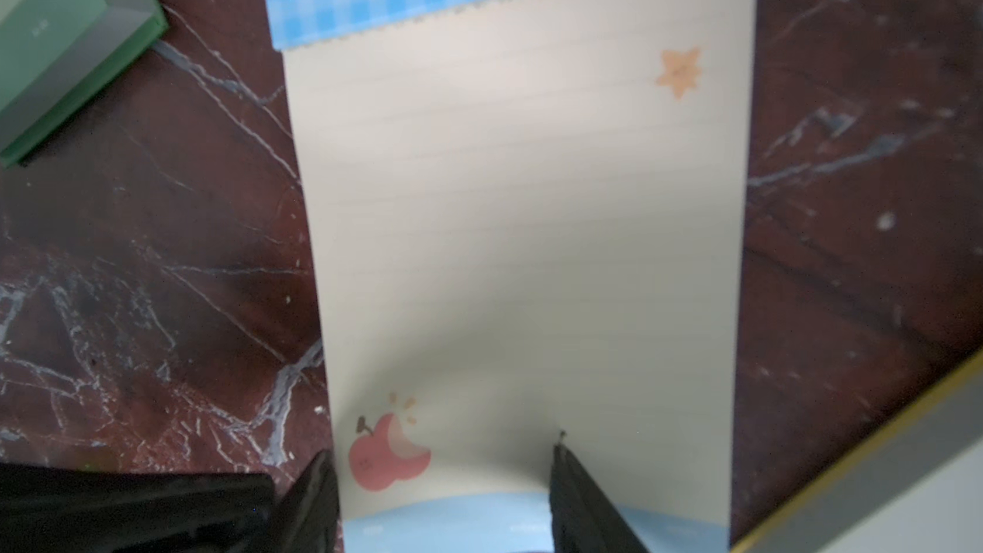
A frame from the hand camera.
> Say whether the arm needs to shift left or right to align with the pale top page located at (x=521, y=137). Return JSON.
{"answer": "right"}
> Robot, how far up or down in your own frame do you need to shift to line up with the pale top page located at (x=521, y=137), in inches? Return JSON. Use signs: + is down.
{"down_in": -3}
